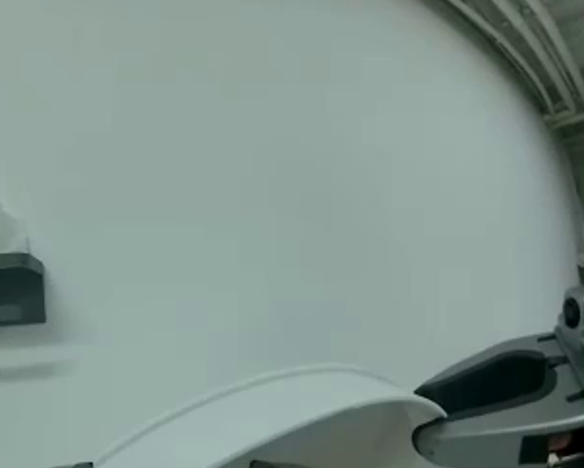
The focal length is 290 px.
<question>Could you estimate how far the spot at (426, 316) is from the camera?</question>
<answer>around 79.3 cm</answer>
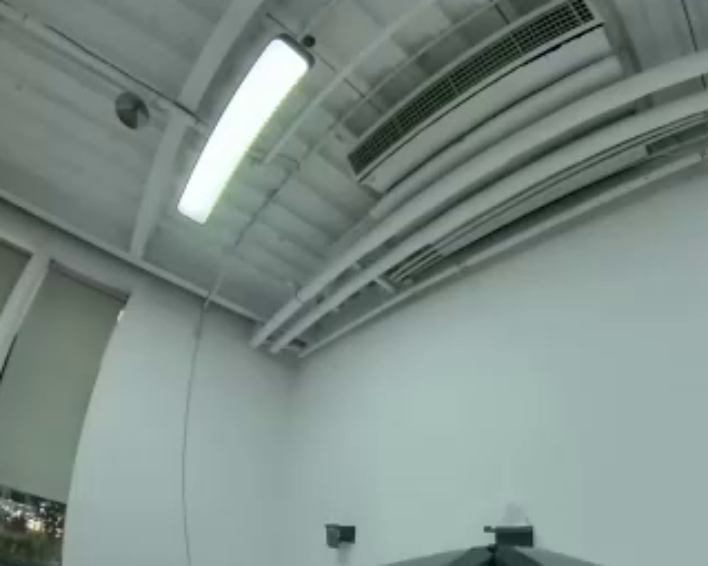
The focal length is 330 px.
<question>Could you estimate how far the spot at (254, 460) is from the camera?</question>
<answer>around 261.6 cm</answer>
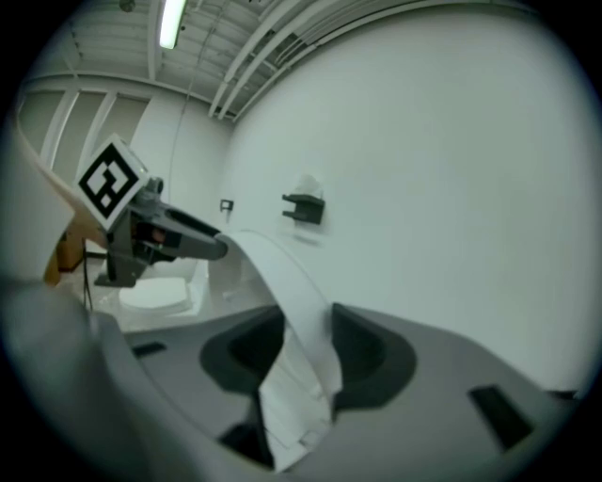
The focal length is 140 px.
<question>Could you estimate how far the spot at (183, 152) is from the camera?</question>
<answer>around 162.2 cm</answer>
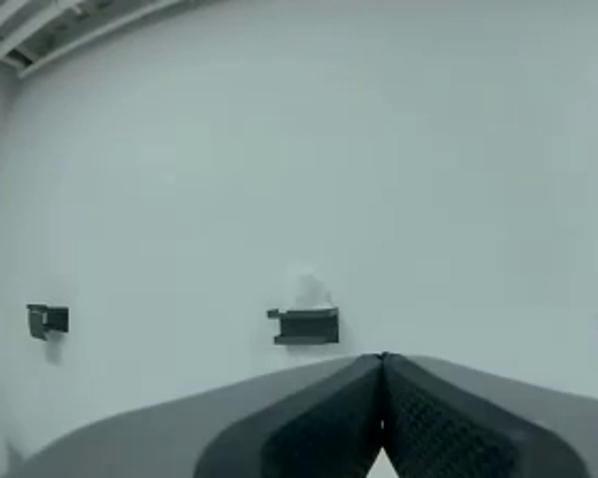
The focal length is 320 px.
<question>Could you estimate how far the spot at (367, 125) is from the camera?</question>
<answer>around 94.7 cm</answer>
